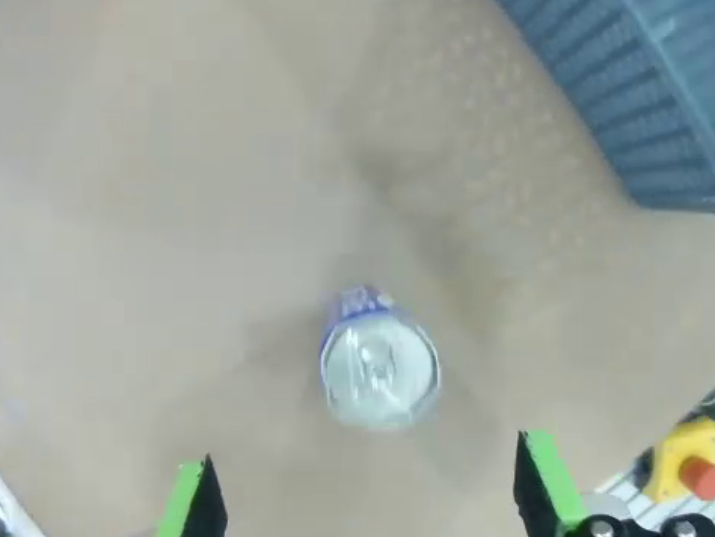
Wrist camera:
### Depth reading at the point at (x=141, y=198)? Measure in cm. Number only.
34.5

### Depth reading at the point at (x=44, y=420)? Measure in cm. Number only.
34.8

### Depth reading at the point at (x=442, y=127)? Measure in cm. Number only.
35.2

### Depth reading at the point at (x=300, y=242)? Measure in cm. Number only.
35.2

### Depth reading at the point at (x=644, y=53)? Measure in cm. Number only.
23.8

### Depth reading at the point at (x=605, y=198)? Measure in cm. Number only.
35.9

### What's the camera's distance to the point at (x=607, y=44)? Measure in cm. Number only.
26.5

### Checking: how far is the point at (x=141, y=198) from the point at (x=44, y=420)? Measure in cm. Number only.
18.1

